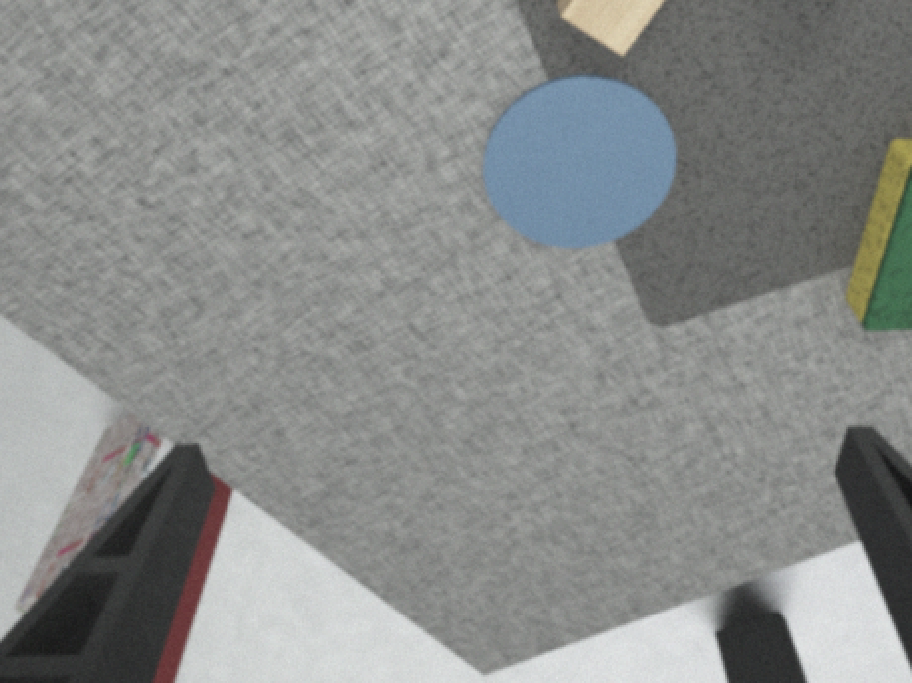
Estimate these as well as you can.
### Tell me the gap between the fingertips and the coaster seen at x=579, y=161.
0.308 m

